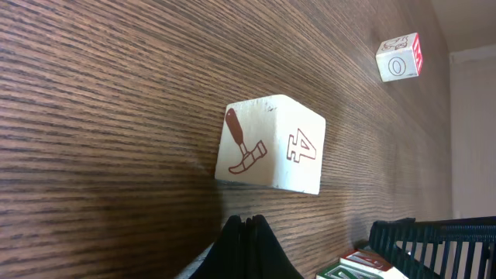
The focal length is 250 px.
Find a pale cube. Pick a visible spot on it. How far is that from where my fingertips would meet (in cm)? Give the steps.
Where the fingertips would meet: at (245, 229), depth ≈ 9.5 cm
Pale cube: at (271, 147), depth ≈ 8.0 cm
Forward = object depth - fingertip depth = 8.0 - 9.5 = -1.5 cm
Right of the fingertips ≈ 0.8 cm
Down from the fingertips ≈ -3.1 cm
Distance = sqrt(forward^2 + right^2 + down^2) = sqrt((-1.5)^2 + 0.8^2 + (-3.1)^2) = 3.5 cm
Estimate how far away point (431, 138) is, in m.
0.421
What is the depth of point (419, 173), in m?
0.353
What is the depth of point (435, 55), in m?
0.484
